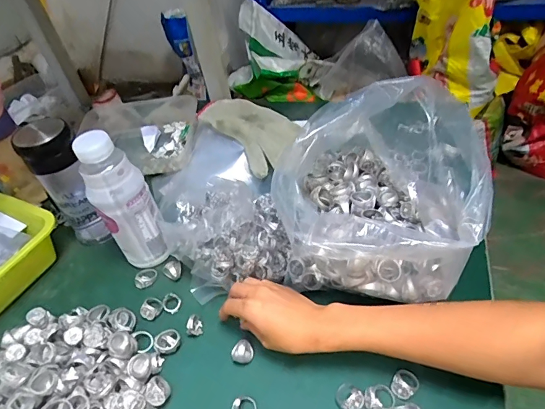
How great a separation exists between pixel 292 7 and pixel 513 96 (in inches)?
37.79

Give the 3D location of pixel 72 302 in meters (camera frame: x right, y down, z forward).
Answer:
(-0.257, 0.127, 0.544)

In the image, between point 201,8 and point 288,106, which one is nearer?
point 201,8

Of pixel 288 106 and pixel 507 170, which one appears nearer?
pixel 288 106

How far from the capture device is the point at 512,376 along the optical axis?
13.58 inches

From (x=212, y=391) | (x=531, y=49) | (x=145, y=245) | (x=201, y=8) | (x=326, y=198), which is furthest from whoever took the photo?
(x=531, y=49)

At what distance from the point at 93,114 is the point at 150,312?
45.2cm

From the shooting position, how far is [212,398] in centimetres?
43.2

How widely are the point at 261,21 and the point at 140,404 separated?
1608mm

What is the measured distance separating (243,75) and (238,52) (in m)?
0.34

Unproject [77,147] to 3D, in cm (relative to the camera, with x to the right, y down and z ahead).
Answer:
(-21.3, -6.2, 46.2)

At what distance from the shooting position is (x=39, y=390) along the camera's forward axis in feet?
1.39

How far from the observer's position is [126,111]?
82.5 cm

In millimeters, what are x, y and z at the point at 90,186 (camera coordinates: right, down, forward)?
(-207, -21, 479)

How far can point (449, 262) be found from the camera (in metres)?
0.39

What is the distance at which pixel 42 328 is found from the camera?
481 millimetres

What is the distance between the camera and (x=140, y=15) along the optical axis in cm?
213.0

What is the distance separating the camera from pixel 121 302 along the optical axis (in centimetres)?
54.4

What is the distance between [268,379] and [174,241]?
0.20 m

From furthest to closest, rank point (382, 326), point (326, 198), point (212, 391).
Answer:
point (326, 198) > point (212, 391) > point (382, 326)

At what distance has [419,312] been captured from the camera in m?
0.38

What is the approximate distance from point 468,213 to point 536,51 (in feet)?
5.45
